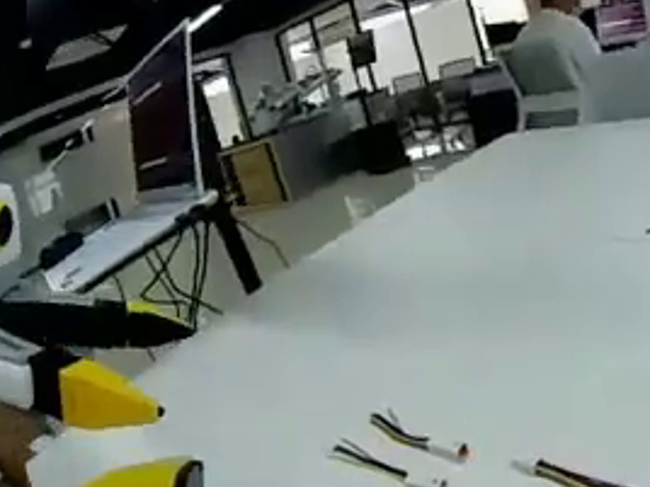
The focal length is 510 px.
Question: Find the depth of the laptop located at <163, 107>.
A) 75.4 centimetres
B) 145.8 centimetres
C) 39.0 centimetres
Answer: A

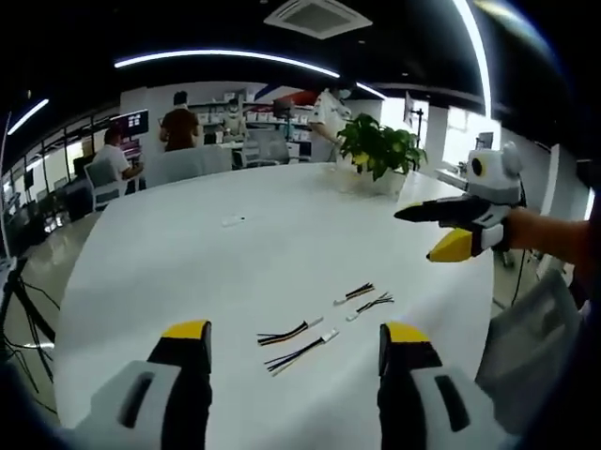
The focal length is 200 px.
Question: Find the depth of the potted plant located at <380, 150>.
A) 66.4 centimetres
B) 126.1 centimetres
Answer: A

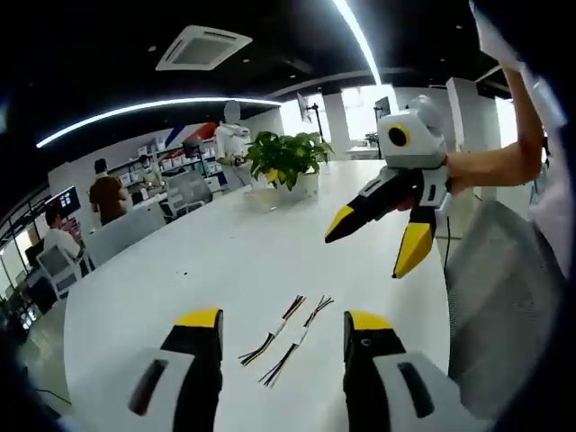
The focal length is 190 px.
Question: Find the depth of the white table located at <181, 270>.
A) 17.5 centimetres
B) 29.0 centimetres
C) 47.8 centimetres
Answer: C

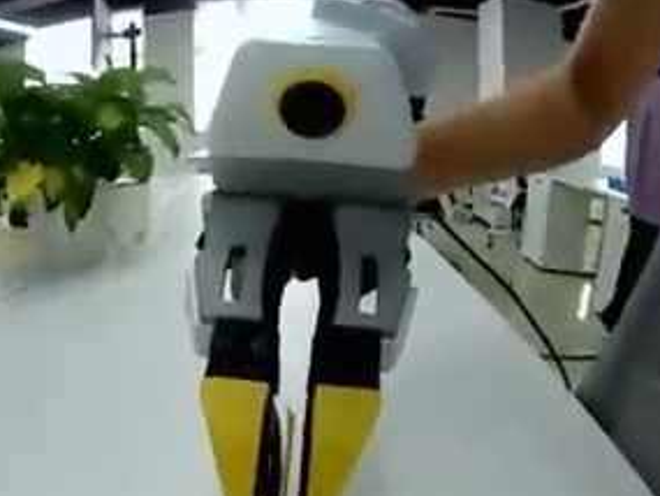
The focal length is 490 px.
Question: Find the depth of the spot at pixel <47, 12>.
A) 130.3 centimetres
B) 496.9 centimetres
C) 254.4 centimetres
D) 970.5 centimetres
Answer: B

